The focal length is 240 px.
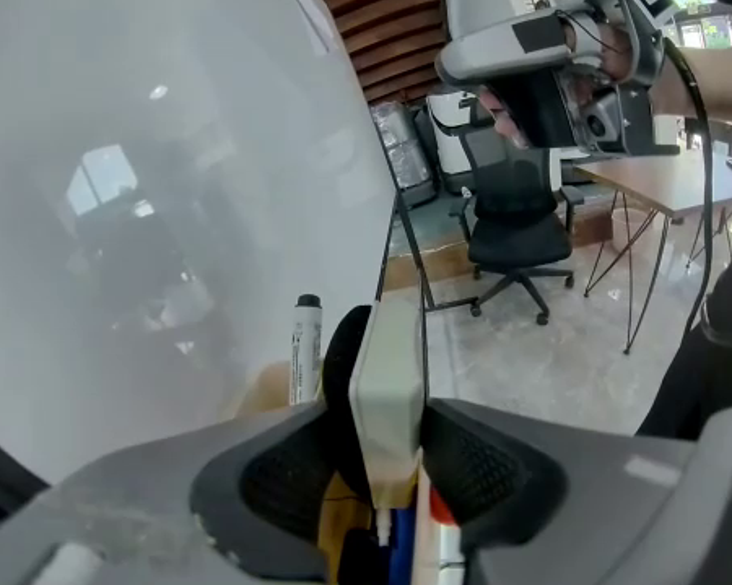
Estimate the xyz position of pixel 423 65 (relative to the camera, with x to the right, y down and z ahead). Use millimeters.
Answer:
(678, -2658, 2169)

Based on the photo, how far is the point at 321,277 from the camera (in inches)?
12.31

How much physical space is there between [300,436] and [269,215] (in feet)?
0.698

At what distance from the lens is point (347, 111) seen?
578 millimetres

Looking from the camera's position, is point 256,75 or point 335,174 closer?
point 256,75

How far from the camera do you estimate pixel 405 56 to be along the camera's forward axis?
208.9 cm

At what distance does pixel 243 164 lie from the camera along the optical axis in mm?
197

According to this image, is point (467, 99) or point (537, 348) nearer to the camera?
point (537, 348)

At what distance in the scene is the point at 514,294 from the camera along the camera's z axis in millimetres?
1458

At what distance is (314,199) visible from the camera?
326mm

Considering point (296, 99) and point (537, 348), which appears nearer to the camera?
point (296, 99)

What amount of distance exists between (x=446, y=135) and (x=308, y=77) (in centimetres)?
226.2

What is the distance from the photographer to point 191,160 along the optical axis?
142 millimetres

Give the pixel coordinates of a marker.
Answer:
(305, 351)

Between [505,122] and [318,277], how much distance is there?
0.843ft

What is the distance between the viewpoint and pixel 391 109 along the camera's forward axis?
2.093 m

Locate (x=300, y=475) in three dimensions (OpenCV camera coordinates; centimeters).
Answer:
(-2.2, 6.1, 7.1)

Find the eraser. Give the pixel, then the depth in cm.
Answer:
(387, 364), 8.6 cm

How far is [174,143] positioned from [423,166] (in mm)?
2682
